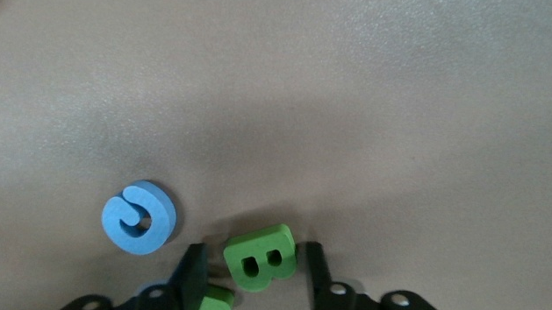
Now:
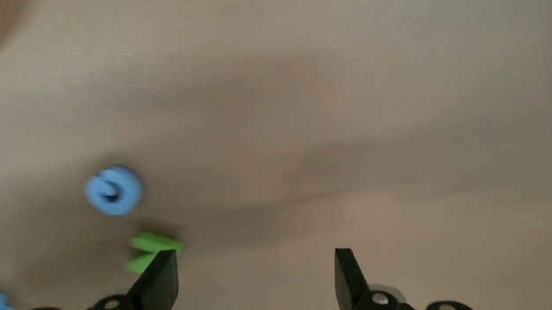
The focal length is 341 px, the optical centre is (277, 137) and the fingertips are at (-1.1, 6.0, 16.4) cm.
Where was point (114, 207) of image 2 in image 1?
[140, 244]
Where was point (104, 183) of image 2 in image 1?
[126, 206]
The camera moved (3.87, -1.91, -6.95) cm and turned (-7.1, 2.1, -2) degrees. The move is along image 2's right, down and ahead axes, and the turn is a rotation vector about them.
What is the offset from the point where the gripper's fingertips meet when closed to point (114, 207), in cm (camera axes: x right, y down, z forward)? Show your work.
Same point in image 1: (140, 244)
Lens distortion: small
With the camera's turn undone = (140, 244) rotated by (7.1, -2.1, 2) degrees = (127, 195)
Disparity in x = 127 - 114 = 13 px
Pixels from centre = 127 - 277 = -150 px
Depth = (focal length * move right - pixels from centre * move ahead) / disparity = (341 * 3.87 - (-150) * (-6.95)) / 13 = (1319.67 - 1042.5) / 13 = 277.17 / 13 = 21.3 cm
Right of the camera = (x - centre x) * depth / focal length = (114 - 277) * 21.3 / 341 = -10.2 cm
Down from the camera = (y - centre y) * depth / focal length = (207 - 137) * 21.3 / 341 = 4.4 cm
From the fingertips = (right, down, depth) - fingertips = (-10.2, 4.4, 21.3) - (-1.1, 6.0, 16.4) = (-9.1, -1.6, 4.9) cm
Would closing now pinch that exact spot? no
